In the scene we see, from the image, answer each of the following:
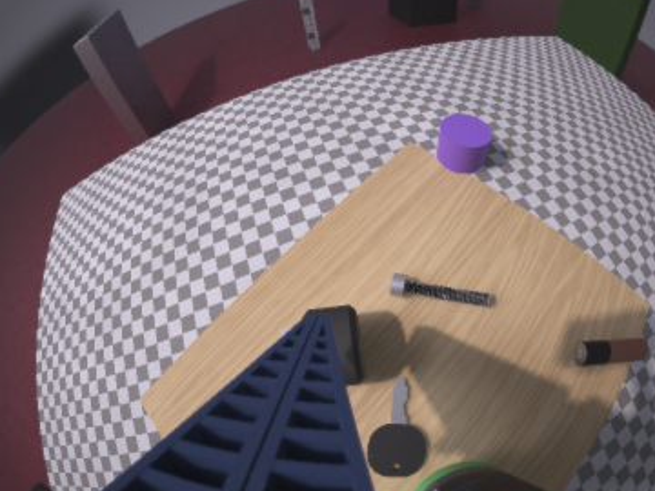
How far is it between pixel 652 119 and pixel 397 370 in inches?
16.28

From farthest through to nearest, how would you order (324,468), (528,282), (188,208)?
(188,208)
(528,282)
(324,468)

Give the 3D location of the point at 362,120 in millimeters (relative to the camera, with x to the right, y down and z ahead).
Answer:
(28, -103, 243)

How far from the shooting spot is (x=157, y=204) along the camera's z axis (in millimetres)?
239

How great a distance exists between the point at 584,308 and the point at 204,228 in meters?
0.257

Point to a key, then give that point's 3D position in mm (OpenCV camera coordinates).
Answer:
[397, 440], at (31, 93, 124)

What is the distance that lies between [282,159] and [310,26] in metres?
1.953

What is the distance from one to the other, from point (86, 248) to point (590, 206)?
1.394 ft

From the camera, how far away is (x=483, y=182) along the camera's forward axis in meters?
0.191

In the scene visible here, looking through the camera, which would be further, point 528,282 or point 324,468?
point 528,282

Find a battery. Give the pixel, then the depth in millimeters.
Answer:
[610,351], 108 millimeters

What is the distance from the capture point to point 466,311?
15.2cm

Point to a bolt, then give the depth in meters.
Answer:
(441, 291), 0.151 meters

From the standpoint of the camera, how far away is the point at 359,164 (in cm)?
21.8

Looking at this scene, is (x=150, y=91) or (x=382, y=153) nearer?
(x=382, y=153)

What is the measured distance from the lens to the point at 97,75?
0.906 m

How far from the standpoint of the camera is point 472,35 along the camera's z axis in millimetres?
1714

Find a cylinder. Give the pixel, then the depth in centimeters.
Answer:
[463,142], 17.8 centimeters

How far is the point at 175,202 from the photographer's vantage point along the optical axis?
0.235 meters

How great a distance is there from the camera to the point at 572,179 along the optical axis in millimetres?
180

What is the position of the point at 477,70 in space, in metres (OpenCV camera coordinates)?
(0.154, -0.188, 0.265)
